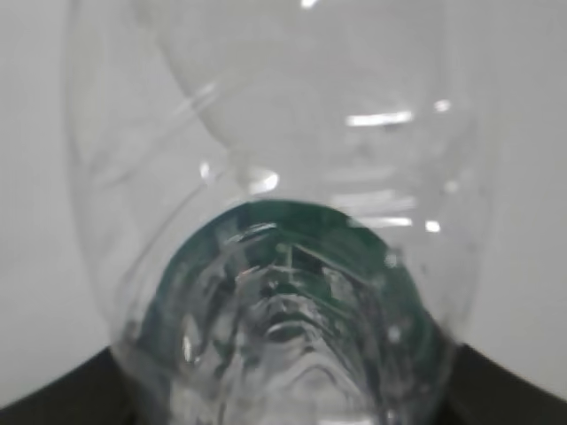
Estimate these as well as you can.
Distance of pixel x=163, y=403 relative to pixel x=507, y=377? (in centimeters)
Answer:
Looks like 5.9 cm.
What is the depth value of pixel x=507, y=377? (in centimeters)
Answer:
Looks like 7.1 cm.
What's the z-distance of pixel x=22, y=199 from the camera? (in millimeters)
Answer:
Approximately 273 mm.
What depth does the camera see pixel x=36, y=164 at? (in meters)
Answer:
0.295 m.
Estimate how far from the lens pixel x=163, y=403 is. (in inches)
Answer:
It's roughly 3.1 in from the lens.
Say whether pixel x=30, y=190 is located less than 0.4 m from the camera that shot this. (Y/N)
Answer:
Y.
